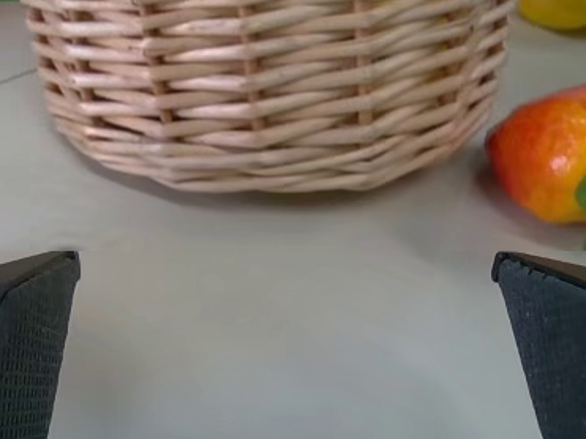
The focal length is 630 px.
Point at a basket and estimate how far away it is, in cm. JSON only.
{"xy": [272, 22], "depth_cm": 18.2}
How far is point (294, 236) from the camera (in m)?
0.21
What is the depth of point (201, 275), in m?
0.20
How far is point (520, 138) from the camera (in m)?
0.21
